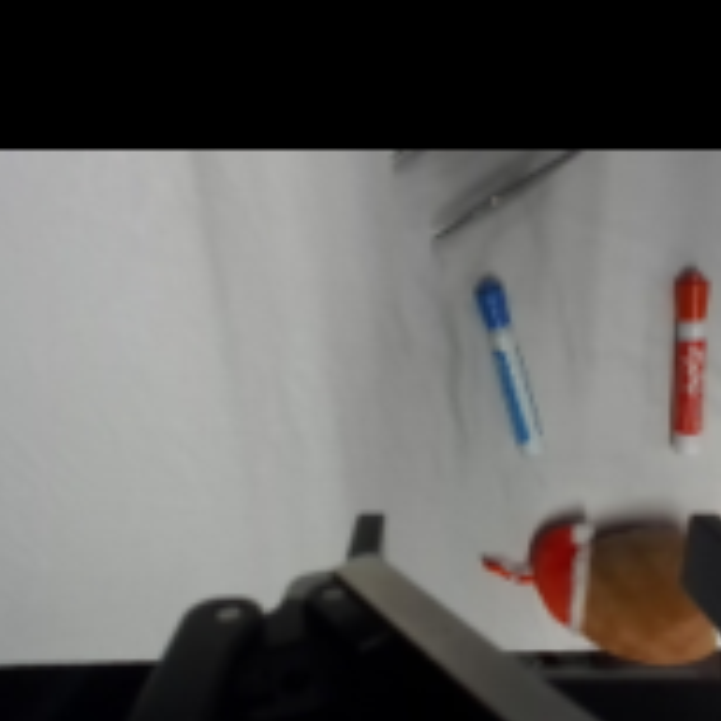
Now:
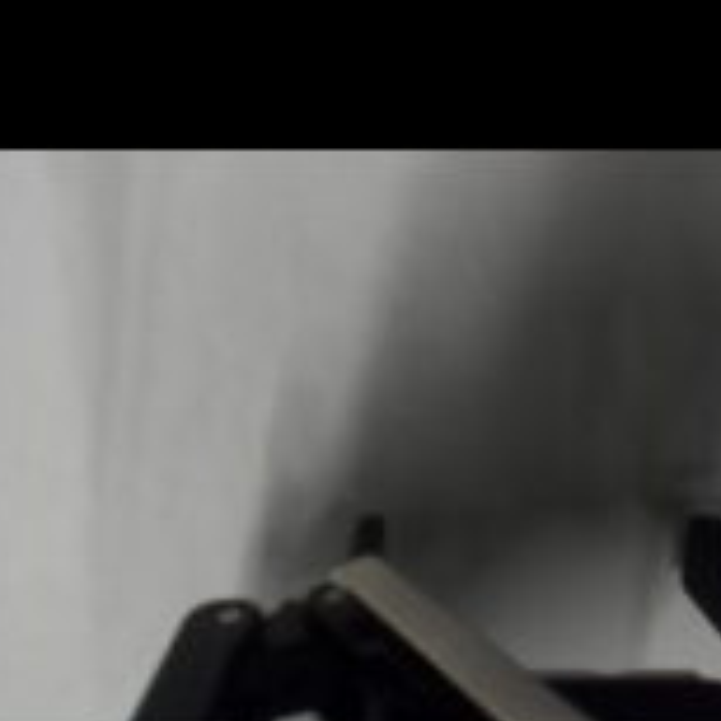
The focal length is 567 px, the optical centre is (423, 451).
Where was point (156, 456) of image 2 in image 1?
[251, 413]
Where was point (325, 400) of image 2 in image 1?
[306, 373]
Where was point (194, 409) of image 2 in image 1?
[259, 391]
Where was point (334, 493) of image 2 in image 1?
[321, 408]
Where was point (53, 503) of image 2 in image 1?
[219, 442]
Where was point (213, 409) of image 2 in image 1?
[266, 389]
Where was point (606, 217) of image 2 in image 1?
[382, 276]
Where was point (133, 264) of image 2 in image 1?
[221, 345]
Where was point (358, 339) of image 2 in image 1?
[310, 347]
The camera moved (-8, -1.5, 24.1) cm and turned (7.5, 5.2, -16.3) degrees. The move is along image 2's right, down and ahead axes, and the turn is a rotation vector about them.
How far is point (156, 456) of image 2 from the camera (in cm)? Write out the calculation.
In image 1: (251, 413)
Lens distortion: small
Corrected for the turn = (251, 413) rotated by (-7.5, -5.2, 16.3) degrees = (203, 431)
Disparity in x = 203 - 156 = 47 px
Pixels from centre = 203 - 423 = -220 px
Depth = (focal length × move right - pixels from centre × move ahead) / disparity = (567 × (-8) - (-220) × 24.1) / 47 = (-4536 - (-5302)) / 47 = 766 / 47 = 16.3 cm
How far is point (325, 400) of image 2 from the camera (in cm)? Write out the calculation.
In image 1: (306, 373)
Lens distortion: small
Corrected for the turn = (306, 373) rotated by (-7.5, -5.2, 16.3) degrees = (270, 409)
Disparity in x = 270 - 325 = -55 px
Pixels from centre = 270 - 423 = -153 px
Depth = (focal length × move right - pixels from centre × move ahead) / disparity = (567 × (-8) - (-153) × 24.1) / (-55) = (-4536 - (-3687.3)) / (-55) = -848.7 / (-55) = 15.4 cm
